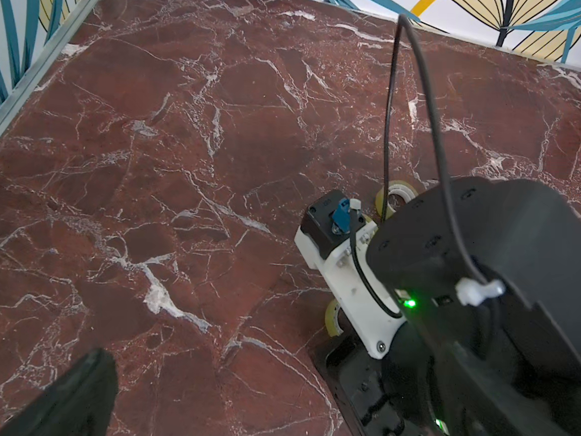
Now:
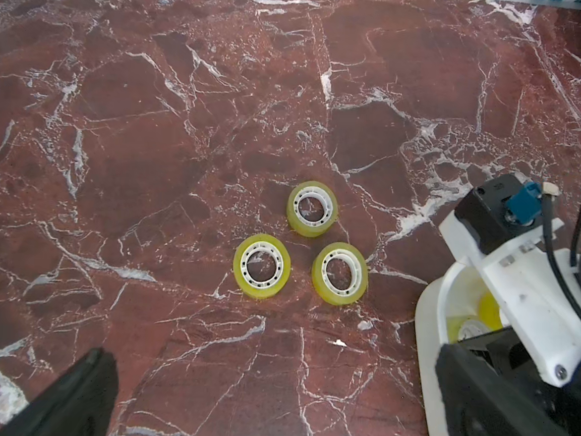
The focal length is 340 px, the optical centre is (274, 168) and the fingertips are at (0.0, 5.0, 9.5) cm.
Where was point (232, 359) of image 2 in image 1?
[327, 304]
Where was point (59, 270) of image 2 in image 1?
[198, 209]
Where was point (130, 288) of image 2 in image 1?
[251, 234]
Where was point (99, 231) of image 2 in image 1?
[229, 186]
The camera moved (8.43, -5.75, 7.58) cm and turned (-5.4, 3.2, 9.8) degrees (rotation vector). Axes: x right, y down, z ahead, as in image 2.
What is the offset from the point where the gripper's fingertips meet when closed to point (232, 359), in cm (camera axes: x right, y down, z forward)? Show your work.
Same point in image 1: (327, 304)
Lens distortion: small
Without the rotation = (327, 304) rotated by (5.4, -3.2, -9.8) degrees = (325, 258)
Disparity in y = 258 - 359 = -101 px
Pixels from centre = 258 - 168 = 90 px
Depth = (focal length × move down - pixels from centre × move ahead) / disparity = (340 × (-5.75) - 90 × 7.58) / (-101) = (-1955 - 682.2) / (-101) = -2637.2 / (-101) = 26.1 cm
Right of the camera ≈ -3.3 cm
Down from the camera ≈ 13.7 cm
From the fingertips = (right, down, depth) - fingertips = (-3.3, 13.7, 26.1) - (0.0, 5.0, 9.5) = (-3.3, 8.7, 16.6) cm
Would the fingertips close on that exact spot? no
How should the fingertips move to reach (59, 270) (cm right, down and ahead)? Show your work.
Same point in image 1: (198, 209)
Lens distortion: small
Without the rotation = (198, 209) rotated by (5.4, -3.2, -9.8) degrees = (184, 191)
Disparity in x = 184 - 59 = 125 px
Pixels from centre = 184 - 274 = -90 px
Depth = (focal length × move right - pixels from centre × move ahead) / disparity = (340 × 8.43 - (-90) × 7.58) / 125 = (2866.2 - (-682.2)) / 125 = 3548.4 / 125 = 28.4 cm
Right of the camera ≈ -18.1 cm
Down from the camera ≈ 8.0 cm
From the fingertips = (right, down, depth) - fingertips = (-18.1, 8.0, 28.4) - (0.0, 5.0, 9.5) = (-18.1, 3.0, 18.9) cm
Would the fingertips close on that exact spot? no
